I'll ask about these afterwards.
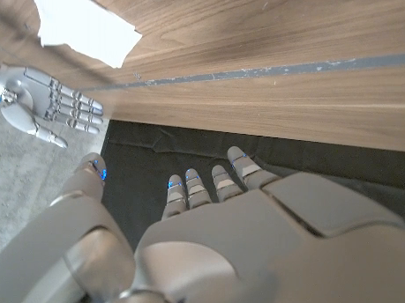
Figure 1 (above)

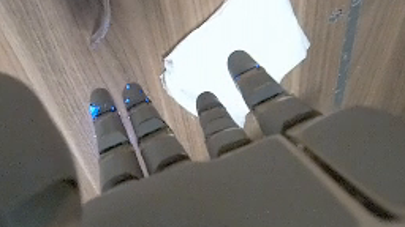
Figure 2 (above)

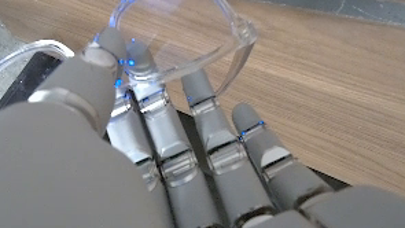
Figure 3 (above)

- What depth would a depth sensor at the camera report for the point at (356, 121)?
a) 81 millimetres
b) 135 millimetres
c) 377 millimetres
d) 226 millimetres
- c)
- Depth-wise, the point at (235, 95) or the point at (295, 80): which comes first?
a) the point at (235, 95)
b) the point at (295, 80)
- b)
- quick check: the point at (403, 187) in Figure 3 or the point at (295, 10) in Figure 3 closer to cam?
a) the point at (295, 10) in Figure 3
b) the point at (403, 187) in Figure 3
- a)
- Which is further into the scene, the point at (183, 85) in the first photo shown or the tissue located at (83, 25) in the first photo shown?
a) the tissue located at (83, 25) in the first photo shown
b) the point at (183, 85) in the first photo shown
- b)
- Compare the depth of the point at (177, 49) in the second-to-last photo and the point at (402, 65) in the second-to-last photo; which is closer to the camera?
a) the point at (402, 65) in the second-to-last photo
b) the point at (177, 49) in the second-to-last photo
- b)
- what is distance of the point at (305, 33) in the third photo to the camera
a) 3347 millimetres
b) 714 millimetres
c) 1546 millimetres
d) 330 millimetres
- d)
